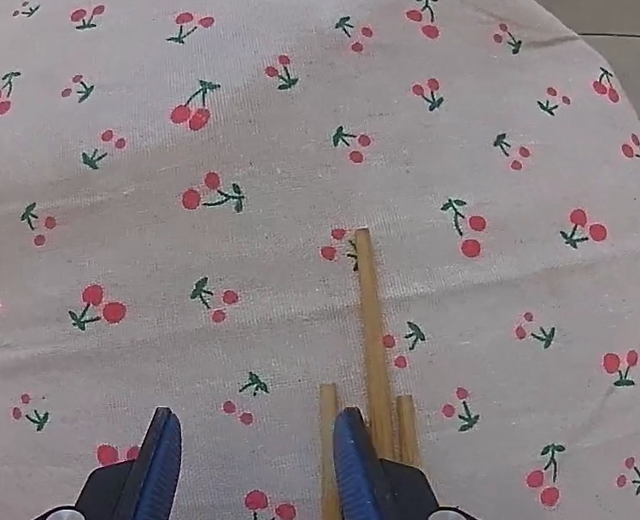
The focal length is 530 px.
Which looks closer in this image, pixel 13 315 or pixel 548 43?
pixel 13 315

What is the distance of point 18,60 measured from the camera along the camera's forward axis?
161 mm

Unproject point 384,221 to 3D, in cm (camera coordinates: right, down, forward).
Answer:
(1.9, -1.1, 15.2)

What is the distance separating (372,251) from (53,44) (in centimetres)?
13.5

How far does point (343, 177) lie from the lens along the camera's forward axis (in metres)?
0.153

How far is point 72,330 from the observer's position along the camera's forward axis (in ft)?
0.462

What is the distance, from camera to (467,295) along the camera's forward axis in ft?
0.483

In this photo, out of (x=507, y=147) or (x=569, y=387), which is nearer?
(x=569, y=387)

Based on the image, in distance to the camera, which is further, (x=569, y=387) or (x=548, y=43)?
(x=548, y=43)

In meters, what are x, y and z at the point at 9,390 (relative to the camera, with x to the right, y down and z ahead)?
(-0.093, 0.039, 0.136)

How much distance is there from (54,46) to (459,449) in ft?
0.617

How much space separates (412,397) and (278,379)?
3.6 centimetres

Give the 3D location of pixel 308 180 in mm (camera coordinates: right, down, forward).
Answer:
(-3, -23, 152)

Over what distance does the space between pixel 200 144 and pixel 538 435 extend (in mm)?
130

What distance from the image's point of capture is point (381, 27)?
0.544 ft

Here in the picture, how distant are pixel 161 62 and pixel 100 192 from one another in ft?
0.157

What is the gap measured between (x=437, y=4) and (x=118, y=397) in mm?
168

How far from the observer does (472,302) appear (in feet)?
0.481

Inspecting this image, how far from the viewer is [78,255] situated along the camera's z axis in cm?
14.5

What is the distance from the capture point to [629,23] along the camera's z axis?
0.513 meters

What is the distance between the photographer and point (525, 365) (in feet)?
0.466
